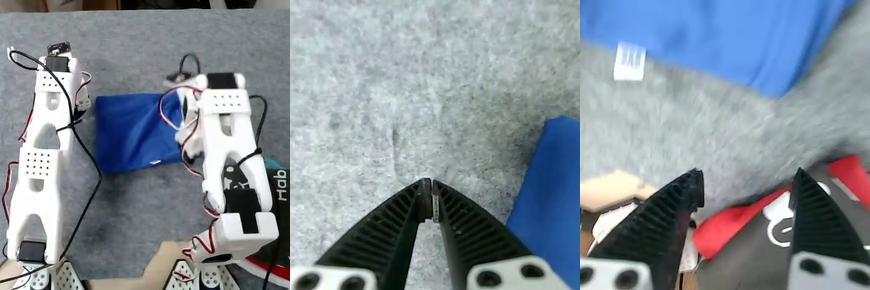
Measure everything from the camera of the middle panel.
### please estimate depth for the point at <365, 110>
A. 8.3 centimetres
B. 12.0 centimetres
B

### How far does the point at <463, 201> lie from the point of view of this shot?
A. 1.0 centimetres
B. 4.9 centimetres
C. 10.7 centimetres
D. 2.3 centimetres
C

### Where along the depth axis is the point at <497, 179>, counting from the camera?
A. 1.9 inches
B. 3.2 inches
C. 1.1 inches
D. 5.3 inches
D

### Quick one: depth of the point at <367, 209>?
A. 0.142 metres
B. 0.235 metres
A

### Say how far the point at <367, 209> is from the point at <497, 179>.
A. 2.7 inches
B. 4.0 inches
A

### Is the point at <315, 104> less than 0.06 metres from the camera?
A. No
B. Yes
A

